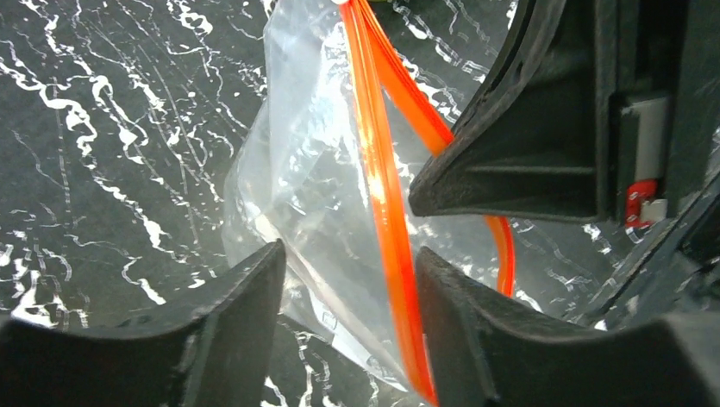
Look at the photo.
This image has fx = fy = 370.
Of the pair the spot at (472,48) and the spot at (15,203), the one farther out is the spot at (472,48).
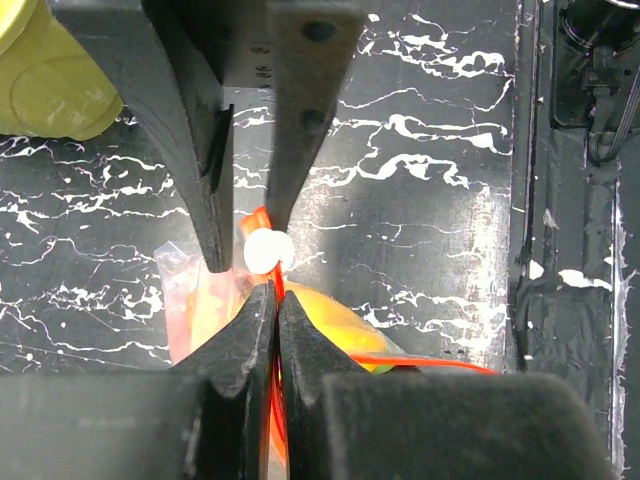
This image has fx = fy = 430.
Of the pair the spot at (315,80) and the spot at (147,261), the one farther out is the spot at (147,261).
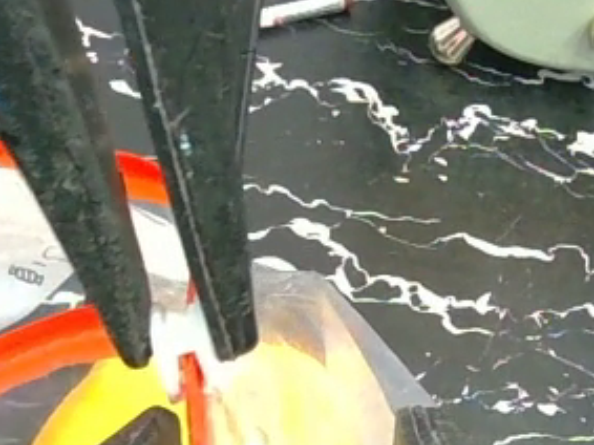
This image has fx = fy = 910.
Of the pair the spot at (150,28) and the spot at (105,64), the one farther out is the spot at (105,64).
